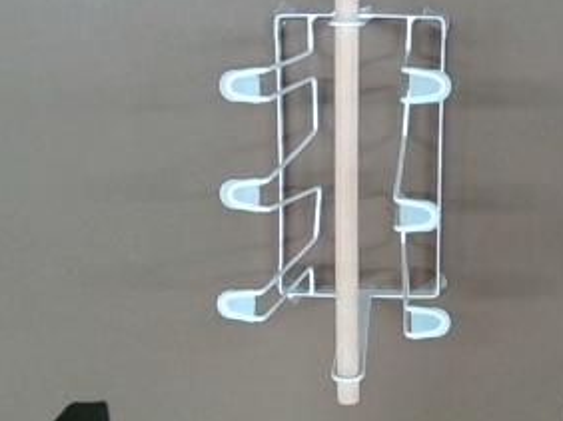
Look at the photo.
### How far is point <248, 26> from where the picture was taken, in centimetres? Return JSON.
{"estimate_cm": 61.0}

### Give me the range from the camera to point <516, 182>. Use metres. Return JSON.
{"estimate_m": 0.608}

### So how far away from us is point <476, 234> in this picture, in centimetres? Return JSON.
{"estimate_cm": 62.4}

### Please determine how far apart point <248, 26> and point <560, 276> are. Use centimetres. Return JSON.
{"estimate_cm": 32.5}

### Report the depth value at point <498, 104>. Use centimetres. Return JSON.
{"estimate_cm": 59.5}

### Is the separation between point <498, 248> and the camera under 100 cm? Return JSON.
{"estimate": true}

